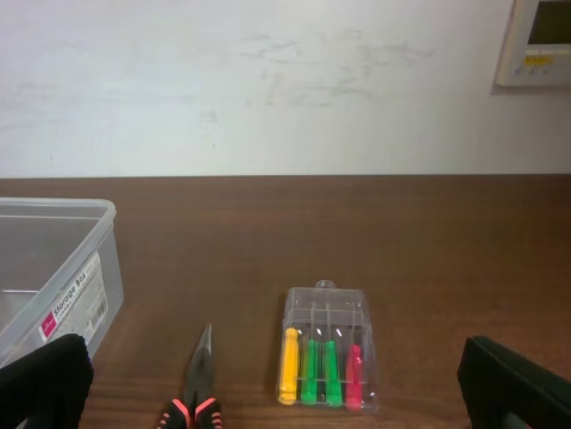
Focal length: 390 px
my fingertips and the container at [328, 364], less than 470 mm apart? Reply YES or NO.
Answer:
YES
Work out how far left or right the pliers is from the claw. In mm, please. Leave out the unit. Use signs: + is left.
Answer:
+53
Along the direction of approach, how far does the pliers lie ahead of the tips (mm)? Leave out the unit.
Answer:
111
In the wrist cam, what up/down offset separates the end effector's pointing axis from the pliers (mm)? Leave out the unit. Use signs: + is down.
Answer:
+160
